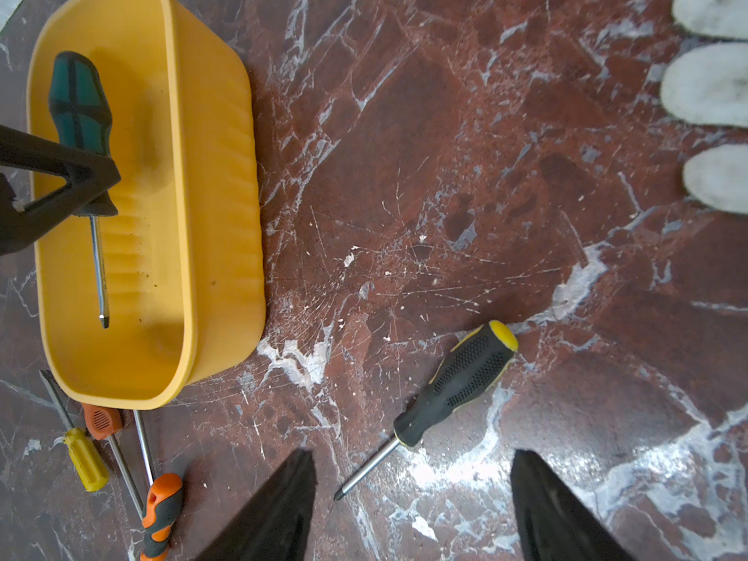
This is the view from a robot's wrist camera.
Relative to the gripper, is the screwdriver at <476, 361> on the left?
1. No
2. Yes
1

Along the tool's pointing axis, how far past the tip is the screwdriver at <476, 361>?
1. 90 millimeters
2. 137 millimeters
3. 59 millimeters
3

